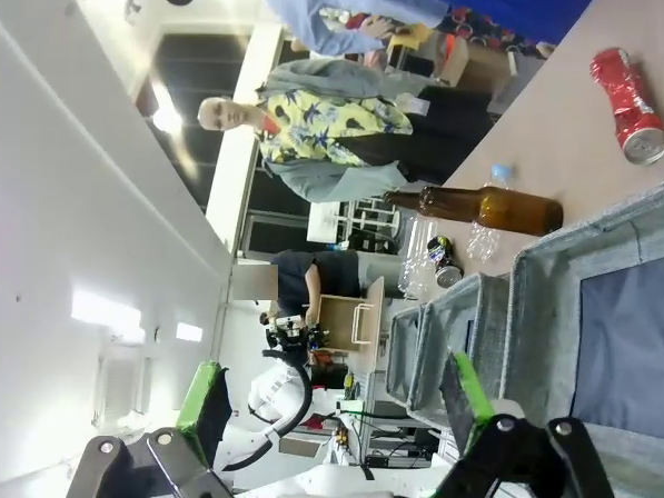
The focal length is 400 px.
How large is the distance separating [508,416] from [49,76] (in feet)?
7.872

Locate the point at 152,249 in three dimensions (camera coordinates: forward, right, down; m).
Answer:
(3.305, -1.567, 0.001)

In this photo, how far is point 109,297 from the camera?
100.97 inches

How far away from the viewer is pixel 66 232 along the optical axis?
79.03 inches

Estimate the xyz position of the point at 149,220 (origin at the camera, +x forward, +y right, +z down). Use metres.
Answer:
(3.222, -1.562, -0.248)

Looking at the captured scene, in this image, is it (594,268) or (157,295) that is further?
(157,295)

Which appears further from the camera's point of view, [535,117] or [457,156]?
[457,156]

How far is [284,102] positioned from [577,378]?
1.358 metres

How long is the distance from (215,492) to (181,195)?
13.869ft

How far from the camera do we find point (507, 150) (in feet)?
2.185

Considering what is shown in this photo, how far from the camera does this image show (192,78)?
14.184ft

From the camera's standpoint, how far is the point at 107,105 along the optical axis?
230.7cm

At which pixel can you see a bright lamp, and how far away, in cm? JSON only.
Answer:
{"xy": [168, 118], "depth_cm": 420.1}

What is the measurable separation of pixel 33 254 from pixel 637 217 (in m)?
2.307

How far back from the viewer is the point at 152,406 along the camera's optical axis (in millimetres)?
3274

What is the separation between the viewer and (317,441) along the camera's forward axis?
2881 mm

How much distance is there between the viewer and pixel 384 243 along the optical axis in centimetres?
572.6

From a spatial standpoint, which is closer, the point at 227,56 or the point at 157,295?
the point at 157,295
